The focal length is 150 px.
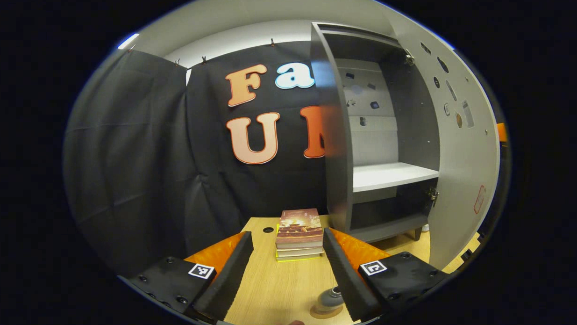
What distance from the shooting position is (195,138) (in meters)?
0.82

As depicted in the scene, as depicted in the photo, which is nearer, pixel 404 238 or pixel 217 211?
pixel 404 238

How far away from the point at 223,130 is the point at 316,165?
62.1cm

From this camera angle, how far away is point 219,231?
0.86 metres

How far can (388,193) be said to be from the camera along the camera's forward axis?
2.002 feet

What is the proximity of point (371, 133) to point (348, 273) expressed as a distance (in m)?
0.68

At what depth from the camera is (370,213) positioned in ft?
1.70

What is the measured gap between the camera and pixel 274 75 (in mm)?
802

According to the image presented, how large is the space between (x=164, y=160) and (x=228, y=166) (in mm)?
415

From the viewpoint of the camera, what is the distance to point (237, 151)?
34.39 inches

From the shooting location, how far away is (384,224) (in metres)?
0.42

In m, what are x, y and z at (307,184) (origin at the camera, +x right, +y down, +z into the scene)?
(0.108, 0.141, 0.847)

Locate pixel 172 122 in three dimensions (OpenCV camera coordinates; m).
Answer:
(-0.696, -0.281, 0.679)

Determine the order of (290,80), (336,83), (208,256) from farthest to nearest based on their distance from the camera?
1. (290,80)
2. (336,83)
3. (208,256)

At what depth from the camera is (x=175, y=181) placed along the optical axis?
0.68m

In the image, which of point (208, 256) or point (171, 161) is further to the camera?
point (171, 161)

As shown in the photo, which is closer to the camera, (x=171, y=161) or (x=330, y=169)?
(x=330, y=169)

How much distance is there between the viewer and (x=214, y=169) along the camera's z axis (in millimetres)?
899

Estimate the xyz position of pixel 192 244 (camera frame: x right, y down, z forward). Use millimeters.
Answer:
(-590, 566, 647)

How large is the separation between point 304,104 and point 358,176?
559mm

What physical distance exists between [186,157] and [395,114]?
1185 mm

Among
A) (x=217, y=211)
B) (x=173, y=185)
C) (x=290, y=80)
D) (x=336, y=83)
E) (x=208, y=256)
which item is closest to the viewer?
(x=208, y=256)

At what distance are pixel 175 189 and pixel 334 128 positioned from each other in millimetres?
858
